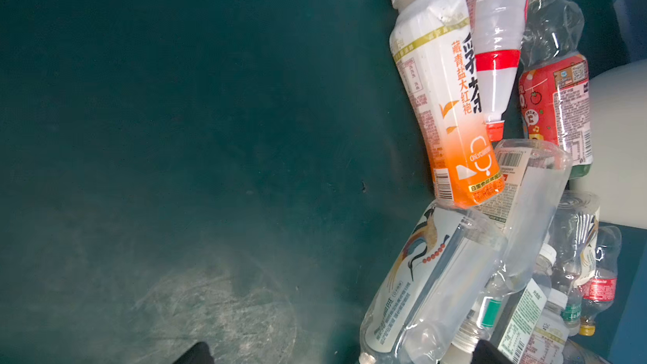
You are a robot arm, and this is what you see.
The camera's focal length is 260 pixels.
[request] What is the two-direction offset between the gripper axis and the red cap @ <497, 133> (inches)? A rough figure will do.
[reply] Right by 6 inches, up by 1 inch
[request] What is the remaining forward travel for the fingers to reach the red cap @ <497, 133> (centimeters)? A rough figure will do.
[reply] About 19 centimeters
